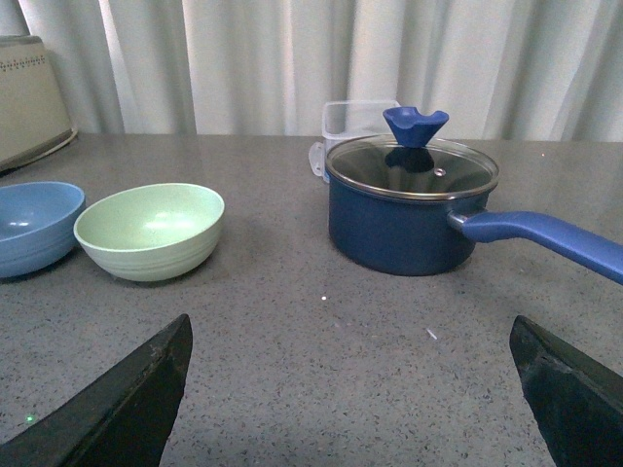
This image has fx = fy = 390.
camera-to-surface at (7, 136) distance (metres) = 0.61
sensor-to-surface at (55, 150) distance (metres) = 0.71
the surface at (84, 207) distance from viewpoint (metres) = 0.39
